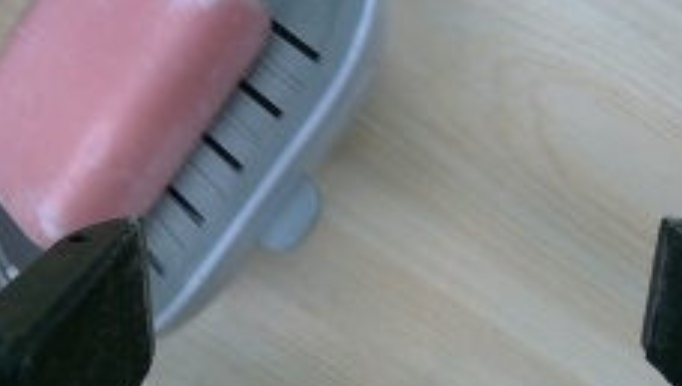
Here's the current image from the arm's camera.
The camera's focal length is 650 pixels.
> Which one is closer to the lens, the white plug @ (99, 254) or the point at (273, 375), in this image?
white plug not visible
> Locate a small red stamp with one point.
not in the image
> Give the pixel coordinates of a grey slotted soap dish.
(339, 46)
